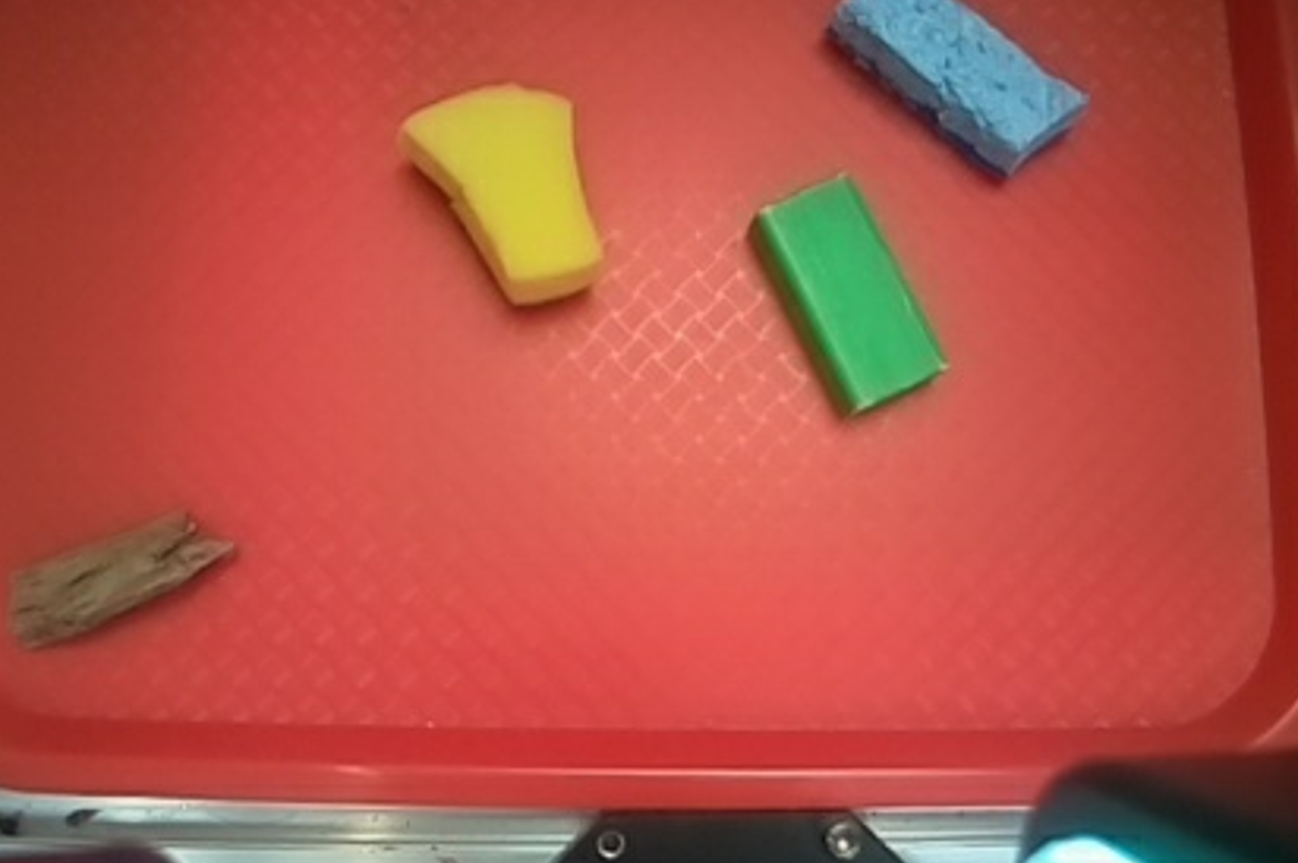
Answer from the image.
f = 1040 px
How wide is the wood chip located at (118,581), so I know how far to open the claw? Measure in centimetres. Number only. 2.2
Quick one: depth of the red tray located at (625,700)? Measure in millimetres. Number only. 293
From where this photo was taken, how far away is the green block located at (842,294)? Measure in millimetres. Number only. 295
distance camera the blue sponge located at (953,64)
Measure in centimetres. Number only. 29.8
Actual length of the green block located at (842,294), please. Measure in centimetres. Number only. 6.5
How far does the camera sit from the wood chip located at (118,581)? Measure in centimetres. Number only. 27.6
